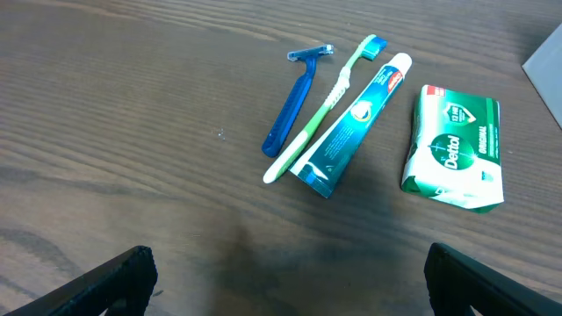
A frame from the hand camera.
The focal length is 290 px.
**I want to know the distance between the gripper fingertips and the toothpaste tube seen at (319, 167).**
approx. 0.110 m

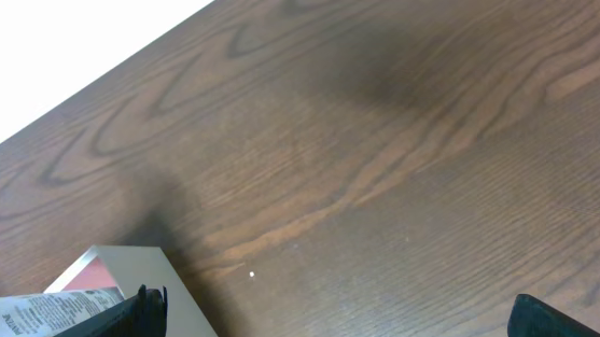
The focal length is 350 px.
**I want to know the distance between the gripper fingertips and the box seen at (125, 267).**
approx. 0.343 m

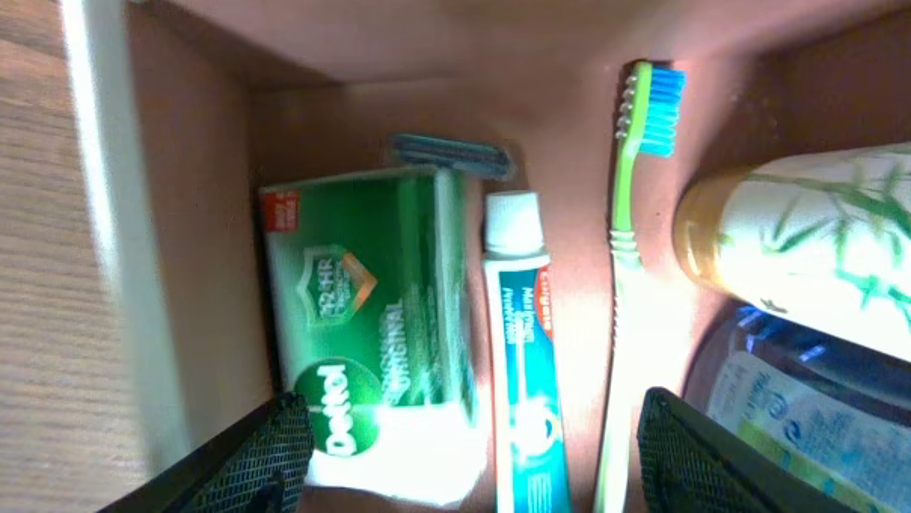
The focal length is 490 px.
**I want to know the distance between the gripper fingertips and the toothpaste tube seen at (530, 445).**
approx. 0.090 m

